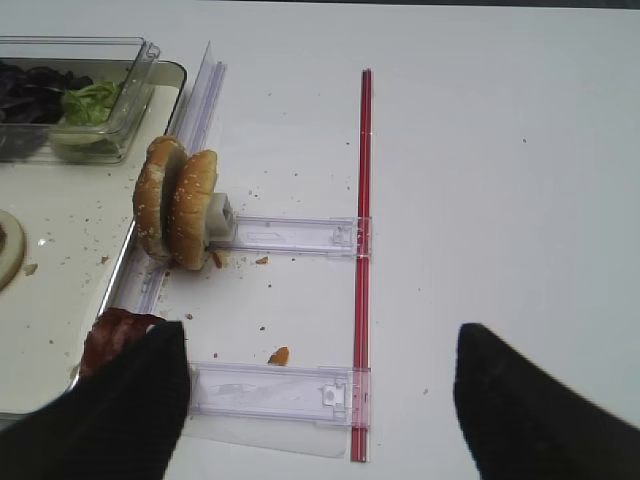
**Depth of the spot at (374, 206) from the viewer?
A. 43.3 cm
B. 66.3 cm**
A

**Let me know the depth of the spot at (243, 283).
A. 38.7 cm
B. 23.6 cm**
A

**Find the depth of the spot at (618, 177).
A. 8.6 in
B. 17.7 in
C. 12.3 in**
B

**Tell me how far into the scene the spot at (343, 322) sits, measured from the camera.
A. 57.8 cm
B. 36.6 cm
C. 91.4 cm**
B

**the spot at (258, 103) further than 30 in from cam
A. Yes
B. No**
B

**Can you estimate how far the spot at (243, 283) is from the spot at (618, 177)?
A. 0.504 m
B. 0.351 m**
B

